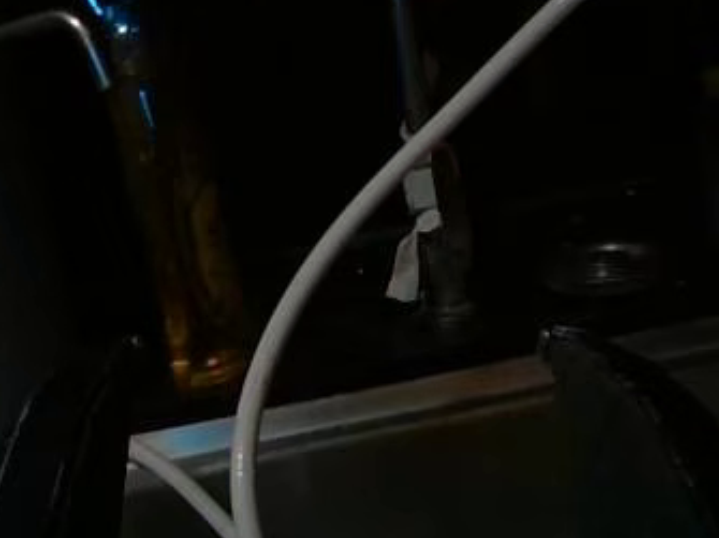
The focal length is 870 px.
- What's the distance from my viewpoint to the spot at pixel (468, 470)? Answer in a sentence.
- In camera coordinates, the spot at pixel (468, 470) has a depth of 49.7 cm.
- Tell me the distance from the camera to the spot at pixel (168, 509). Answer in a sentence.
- As far as I can tell, the spot at pixel (168, 509) is 47.6 cm from the camera.
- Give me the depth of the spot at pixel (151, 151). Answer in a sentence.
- In camera coordinates, the spot at pixel (151, 151) has a depth of 47.9 cm.
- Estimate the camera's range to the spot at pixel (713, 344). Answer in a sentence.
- The scene depth at the spot at pixel (713, 344) is 50.6 cm.
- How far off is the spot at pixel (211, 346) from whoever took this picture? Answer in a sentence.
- The distance from the camera to the spot at pixel (211, 346) is 52.6 cm.
